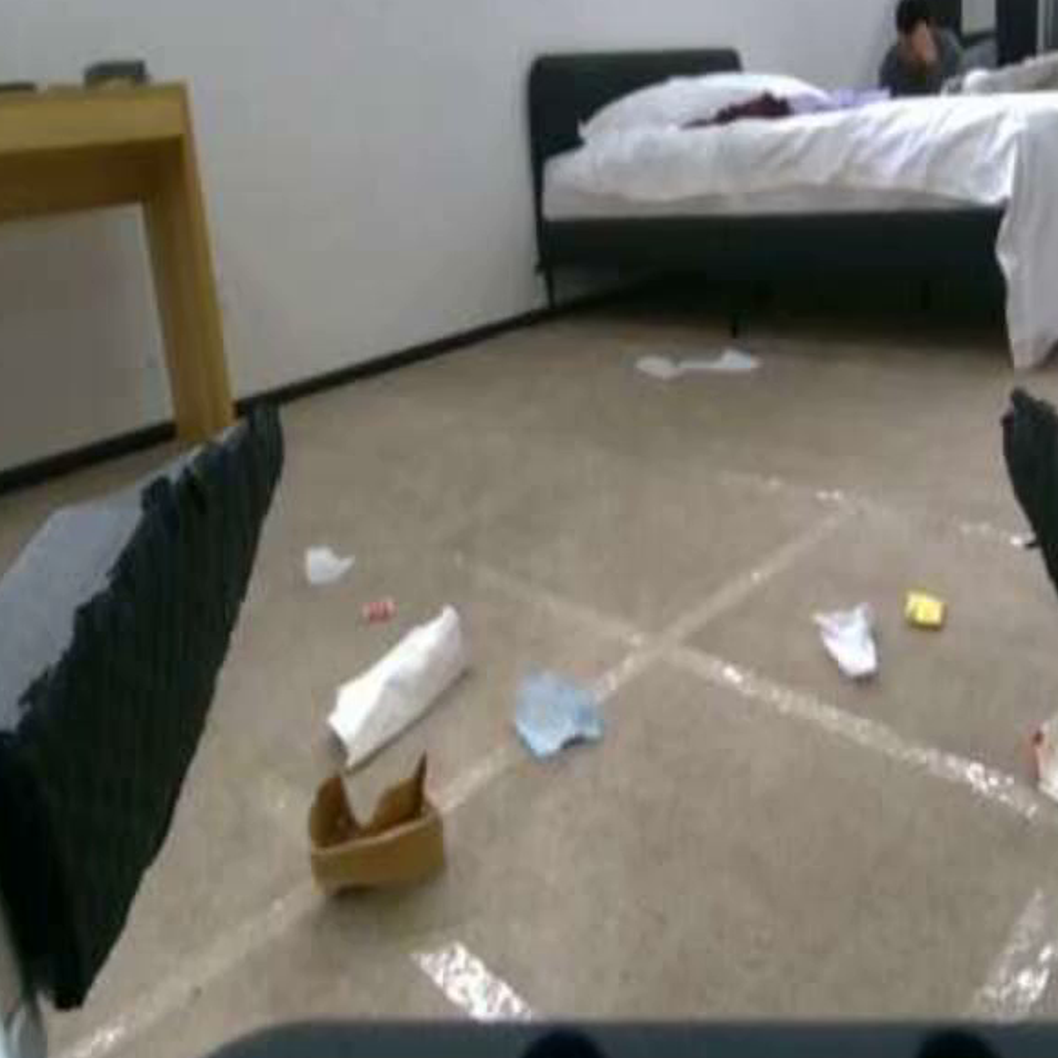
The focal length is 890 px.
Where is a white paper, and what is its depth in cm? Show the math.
Pixel: (401, 685)
Endpoints: (337, 736), (461, 636)
Span in pixels = √((461 − 337)² + (736 − 636)²) = 159 px
True span ≈ 22.0 cm
Depth = focal length × true span / span in pixels = 890 × 22.0 / 159 = 123.1 cm
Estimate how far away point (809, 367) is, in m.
2.602
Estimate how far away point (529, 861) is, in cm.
95.9
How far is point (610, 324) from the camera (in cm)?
348.7
